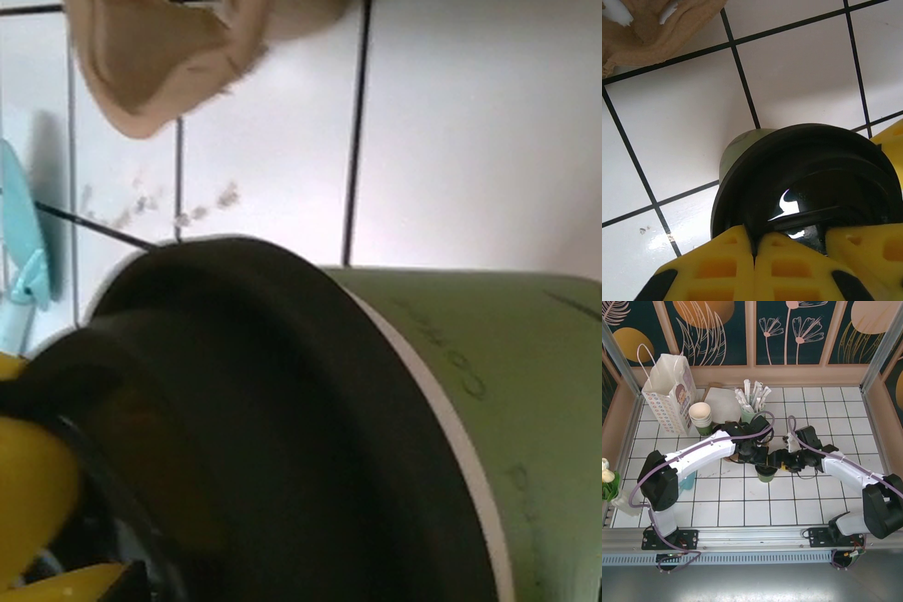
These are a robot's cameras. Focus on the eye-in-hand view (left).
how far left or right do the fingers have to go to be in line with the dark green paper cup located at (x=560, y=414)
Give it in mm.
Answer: Maybe 26 millimetres right.
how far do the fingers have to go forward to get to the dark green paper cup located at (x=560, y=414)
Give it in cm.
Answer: 1.6 centimetres from the fingertips.
